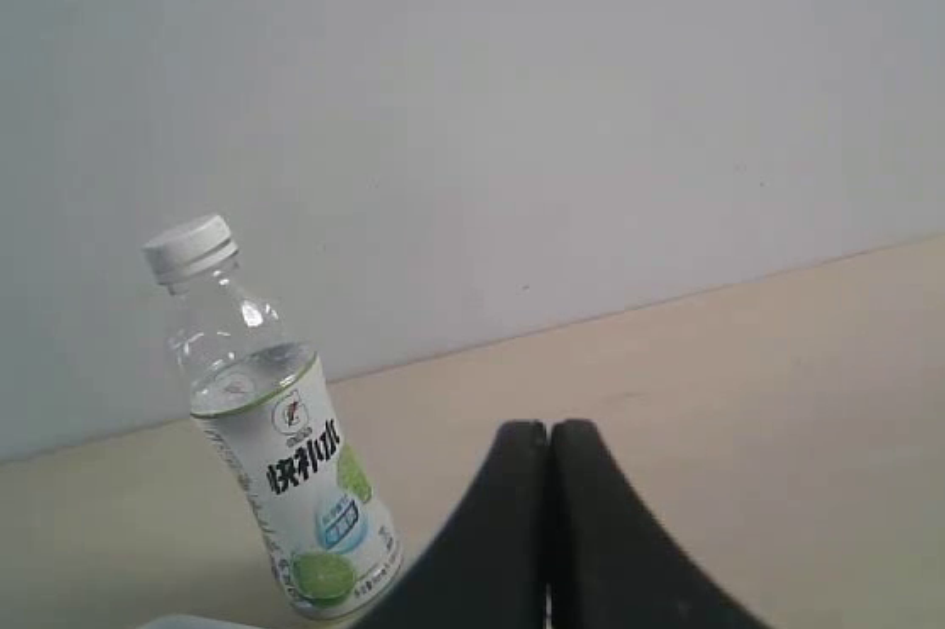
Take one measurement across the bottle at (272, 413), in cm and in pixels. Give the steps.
True span ≈ 6.4 cm
Endpoints: (213, 444), (325, 387)
Apparent span = √((325 − 213)² + (444 − 387)²) = 126 px
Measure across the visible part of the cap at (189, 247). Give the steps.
True span ≈ 2.5 cm
Endpoints: (180, 226), (199, 271)
Apparent span = √((199 − 180)² + (271 − 226)²) = 49 px
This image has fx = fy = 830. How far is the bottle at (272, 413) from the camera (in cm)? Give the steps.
Depth = focal length × true span / apparent span = 830 × 6.4 / 126 = 42.2 cm
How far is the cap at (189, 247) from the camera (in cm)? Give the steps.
Depth = focal length × true span / apparent span = 830 × 2.5 / 49 = 42.3 cm
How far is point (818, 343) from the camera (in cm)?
59.3
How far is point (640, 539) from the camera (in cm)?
7.9
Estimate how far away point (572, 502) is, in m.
0.087
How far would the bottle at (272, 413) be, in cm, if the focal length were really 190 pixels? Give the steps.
Depth = focal length × true span / apparent span = 190 × 6.4 / 126 = 9.7 cm
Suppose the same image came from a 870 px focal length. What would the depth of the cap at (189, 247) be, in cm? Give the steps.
Depth = focal length × true span / apparent span = 870 × 2.5 / 49 = 44.4 cm
